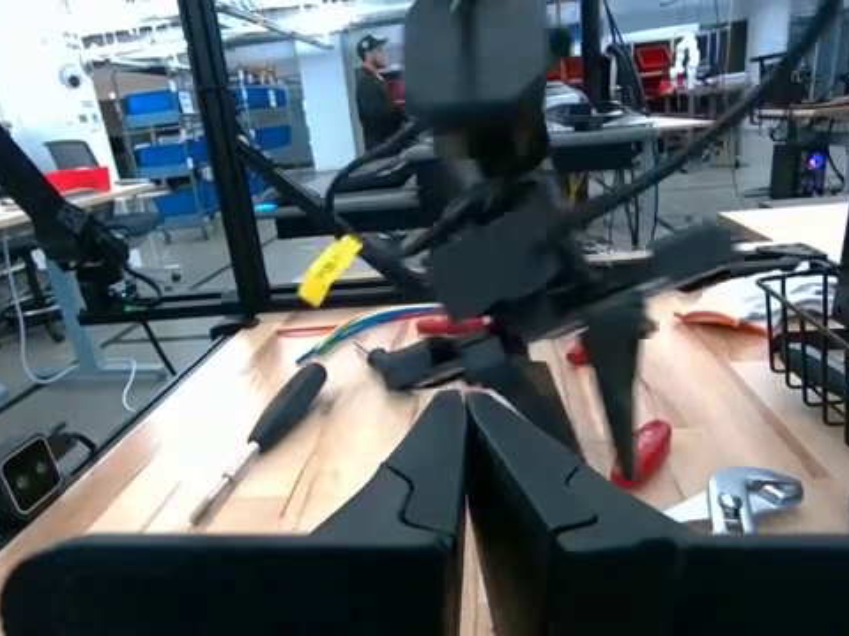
the screwdriver at x=289, y=407 range from camera = 49.5 cm
the screwdriver at x=289, y=407 L/R = left
